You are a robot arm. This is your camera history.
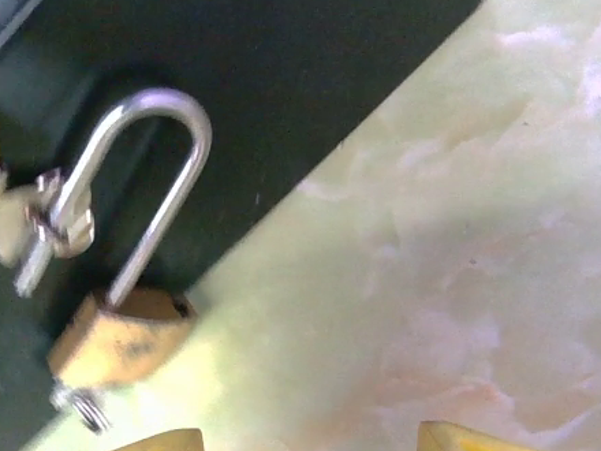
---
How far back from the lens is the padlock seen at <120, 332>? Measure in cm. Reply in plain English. Roughly 13.0 cm from the viewpoint.
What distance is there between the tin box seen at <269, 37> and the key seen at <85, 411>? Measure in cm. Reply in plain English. My estimate is 11.4 cm.
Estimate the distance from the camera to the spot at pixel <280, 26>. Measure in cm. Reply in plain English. I'd estimate 11.5 cm.
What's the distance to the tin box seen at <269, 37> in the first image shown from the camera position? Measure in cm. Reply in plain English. 11.5 cm.
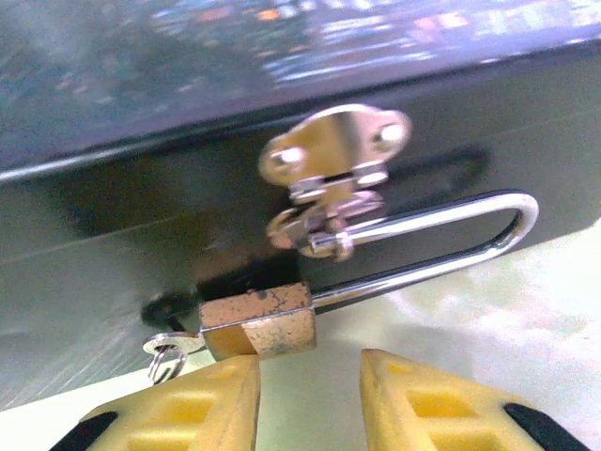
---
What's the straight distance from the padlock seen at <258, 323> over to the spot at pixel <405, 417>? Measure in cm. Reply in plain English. It comes to 3.6 cm.
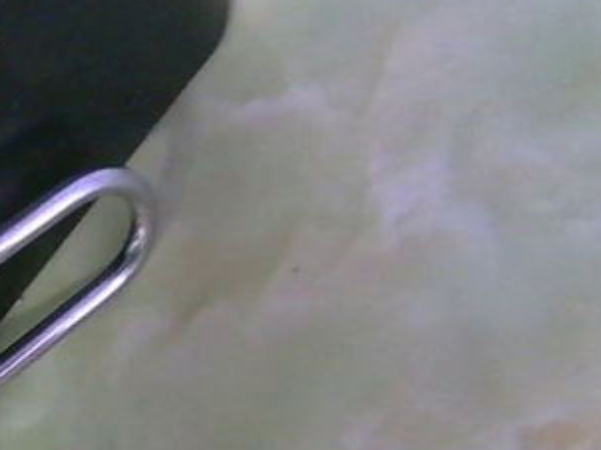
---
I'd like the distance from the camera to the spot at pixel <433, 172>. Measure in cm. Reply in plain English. I'd estimate 11.5 cm.
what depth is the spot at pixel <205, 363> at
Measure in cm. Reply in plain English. Estimated at 11.6 cm.
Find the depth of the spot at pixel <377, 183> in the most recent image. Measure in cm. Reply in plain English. Approximately 11.6 cm.
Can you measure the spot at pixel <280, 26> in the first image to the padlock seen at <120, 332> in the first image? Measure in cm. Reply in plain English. That's roughly 8.1 cm.
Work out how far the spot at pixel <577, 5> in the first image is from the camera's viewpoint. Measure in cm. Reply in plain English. 13.5 cm, roughly.
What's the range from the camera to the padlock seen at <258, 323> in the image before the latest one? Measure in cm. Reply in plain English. Estimated at 8.2 cm.
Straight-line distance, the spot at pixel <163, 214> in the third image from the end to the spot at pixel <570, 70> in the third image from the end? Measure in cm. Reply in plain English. I get 10.3 cm.
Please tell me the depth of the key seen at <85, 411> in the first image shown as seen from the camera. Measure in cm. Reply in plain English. It's roughly 15.0 cm from the lens.
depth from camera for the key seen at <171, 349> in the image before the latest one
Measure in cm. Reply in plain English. Its depth is about 10.0 cm.
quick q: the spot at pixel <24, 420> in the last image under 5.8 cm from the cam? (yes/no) no
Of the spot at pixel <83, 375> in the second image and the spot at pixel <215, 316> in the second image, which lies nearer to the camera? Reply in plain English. The spot at pixel <215, 316> in the second image is in front.
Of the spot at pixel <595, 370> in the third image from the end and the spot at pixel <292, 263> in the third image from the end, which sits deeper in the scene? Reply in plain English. Farther: the spot at pixel <292, 263> in the third image from the end
